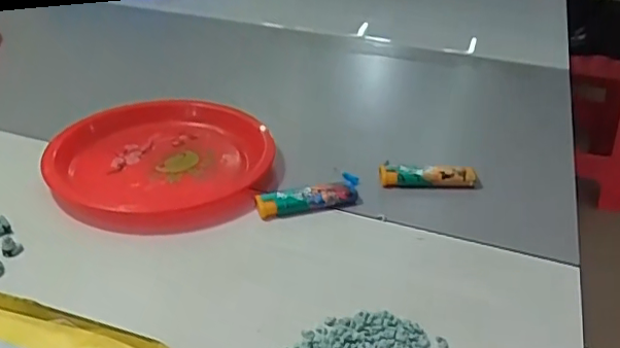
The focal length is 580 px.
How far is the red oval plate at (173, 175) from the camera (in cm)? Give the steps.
Endpoints: (40, 166), (274, 166)
Physical span ≈ 19.5 cm
Span in pixels = 274 - 40 = 234 px
Distance from the camera = focal length · physical span / span in pixels = 580 · 19.5 / 234 = 48.3 cm
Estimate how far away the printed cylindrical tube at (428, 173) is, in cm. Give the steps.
Endpoints: (378, 174), (476, 175)
Physical span ≈ 8.2 cm
Span in pixels = √((476 - 378)² + (175 - 174)²) = 98 px
Distance from the camera = focal length · physical span / span in pixels = 580 · 8.2 / 98 = 48.5 cm
